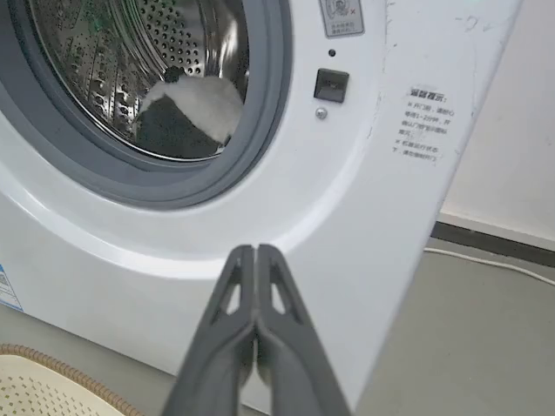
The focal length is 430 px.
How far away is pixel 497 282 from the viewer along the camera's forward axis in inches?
33.99

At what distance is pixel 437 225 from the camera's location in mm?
937

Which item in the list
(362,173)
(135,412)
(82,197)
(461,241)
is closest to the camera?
(362,173)

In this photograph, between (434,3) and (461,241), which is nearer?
(434,3)

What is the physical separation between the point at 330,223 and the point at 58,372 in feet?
1.173

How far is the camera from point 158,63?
2.143 ft

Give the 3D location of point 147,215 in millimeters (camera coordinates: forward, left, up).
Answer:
(456, 142, -8)

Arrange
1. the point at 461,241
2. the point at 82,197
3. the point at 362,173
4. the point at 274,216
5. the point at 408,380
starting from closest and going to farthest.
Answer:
the point at 362,173 → the point at 274,216 → the point at 82,197 → the point at 408,380 → the point at 461,241

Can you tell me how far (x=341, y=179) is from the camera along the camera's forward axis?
0.345 m

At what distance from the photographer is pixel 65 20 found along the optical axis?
1.644 ft

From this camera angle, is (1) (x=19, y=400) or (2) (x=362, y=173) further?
(1) (x=19, y=400)

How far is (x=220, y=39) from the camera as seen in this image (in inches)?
27.25

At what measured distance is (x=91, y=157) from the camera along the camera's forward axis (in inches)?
18.72

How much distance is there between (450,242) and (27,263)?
817mm

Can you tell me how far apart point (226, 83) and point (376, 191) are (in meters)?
0.352

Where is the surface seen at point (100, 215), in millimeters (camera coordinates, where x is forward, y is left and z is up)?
(483, 207, -8)

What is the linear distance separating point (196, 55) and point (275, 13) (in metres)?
0.438

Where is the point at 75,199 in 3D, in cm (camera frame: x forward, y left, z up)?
(48.6, 23.8, 1.0)

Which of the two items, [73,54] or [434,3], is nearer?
[434,3]

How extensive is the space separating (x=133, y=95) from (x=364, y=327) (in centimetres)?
43.8

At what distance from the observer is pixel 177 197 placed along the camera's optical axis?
0.424m

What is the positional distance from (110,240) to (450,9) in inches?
16.39

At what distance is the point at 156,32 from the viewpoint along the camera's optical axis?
25.58 inches
